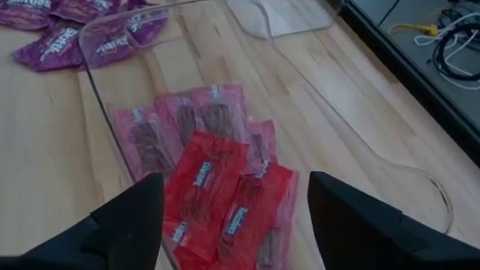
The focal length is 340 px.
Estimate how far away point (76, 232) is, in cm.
6.8
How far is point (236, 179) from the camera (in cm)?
28.9
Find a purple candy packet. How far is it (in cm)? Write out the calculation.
Position in the image: (53, 54)
Endpoints: (12, 52), (77, 43)
Apparent span = sqrt((77 - 12)^2 + (52 - 43)^2) = 66 px
Real span: about 7.3 cm
Depth = focal length * real span / apparent span = 340 * 7.3 / 66 = 37.6 cm
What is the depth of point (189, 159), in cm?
30.2
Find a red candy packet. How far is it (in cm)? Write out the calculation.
Position in the image: (199, 190)
Endpoints: (180, 250), (218, 137)
Apparent span = sqrt((218 - 180)^2 + (250 - 137)^2) = 119 px
Real span: about 10.6 cm
Depth = focal length * real span / apparent span = 340 * 10.6 / 119 = 30.3 cm
